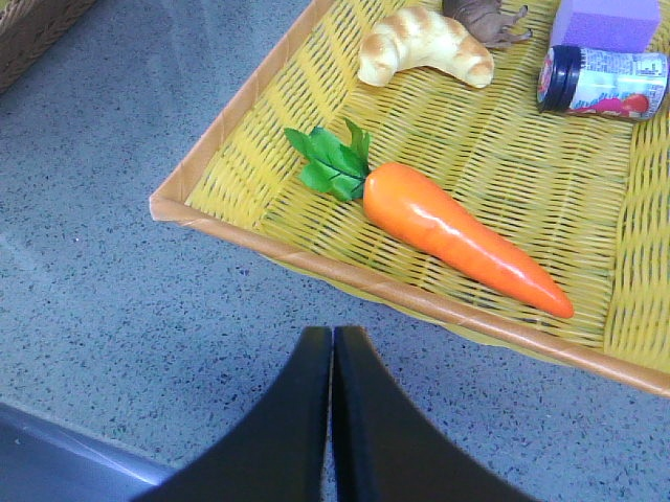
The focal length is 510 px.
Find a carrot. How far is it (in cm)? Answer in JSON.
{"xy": [405, 203], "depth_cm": 30.6}
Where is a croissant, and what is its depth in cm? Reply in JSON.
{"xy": [415, 37], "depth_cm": 38.5}
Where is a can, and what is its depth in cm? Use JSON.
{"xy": [582, 81], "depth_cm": 36.8}
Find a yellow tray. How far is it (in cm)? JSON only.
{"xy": [573, 187], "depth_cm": 35.7}
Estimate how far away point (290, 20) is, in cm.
47.7
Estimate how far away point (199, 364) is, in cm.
29.8
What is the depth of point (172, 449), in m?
0.275
